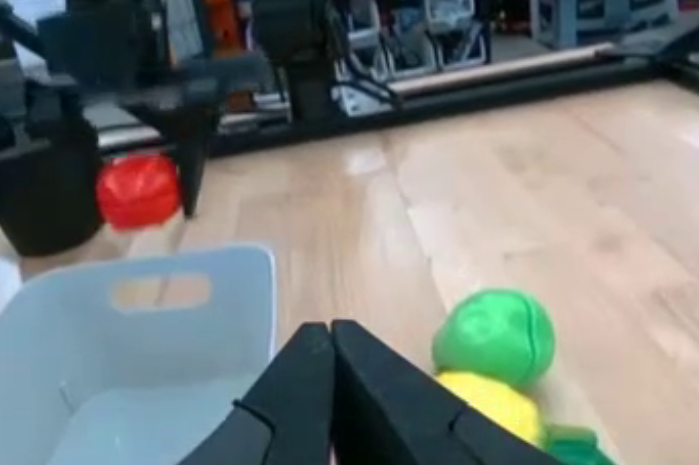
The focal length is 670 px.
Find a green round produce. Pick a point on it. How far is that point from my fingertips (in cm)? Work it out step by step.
Where the fingertips would meet: pixel (325, 350), depth ≈ 10.9 cm
Green round produce: pixel (492, 343), depth ≈ 31.3 cm
Ahead = object depth - fingertip depth = 31.3 - 10.9 = 20.4 cm
Right of the fingertips ≈ 9.9 cm
Down from the fingertips ≈ 3.2 cm
Straight-line distance = √(ahead² + right² + down²) = √(20.4² + 9.9² + 3.2²) = 22.9 cm
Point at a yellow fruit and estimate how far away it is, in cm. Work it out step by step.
Pixel: (507, 406)
Edge pixels: (452, 371), (541, 430)
Size in pixels = √((541 - 452)² + (430 - 371)²) = 107 px
Actual size ≈ 4.4 cm
Depth = focal length × actual size / size in pixels = 670 × 4.4 / 107 = 27.6 cm
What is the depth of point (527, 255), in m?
0.449
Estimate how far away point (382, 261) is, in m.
0.480
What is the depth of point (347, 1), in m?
2.369
